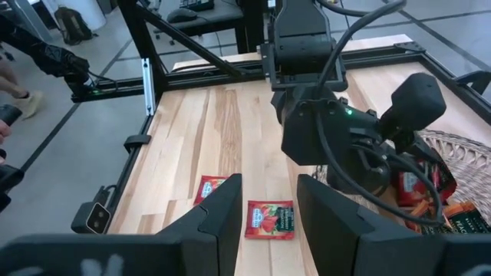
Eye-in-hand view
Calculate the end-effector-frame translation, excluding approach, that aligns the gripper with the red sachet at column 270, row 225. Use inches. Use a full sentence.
To center the red sachet at column 270, row 225 on the tool axis, the gripper moves 1.1 in to the right and 8.1 in down.

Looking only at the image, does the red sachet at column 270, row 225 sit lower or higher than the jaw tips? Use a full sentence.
In the image, the red sachet at column 270, row 225 appears lower than the jaw tips.

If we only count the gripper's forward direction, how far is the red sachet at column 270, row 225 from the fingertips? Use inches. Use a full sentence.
Looking down the gripper's axis, the fingertips are behind the red sachet at column 270, row 225 by 8.7 in.

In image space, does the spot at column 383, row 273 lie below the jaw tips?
Yes.

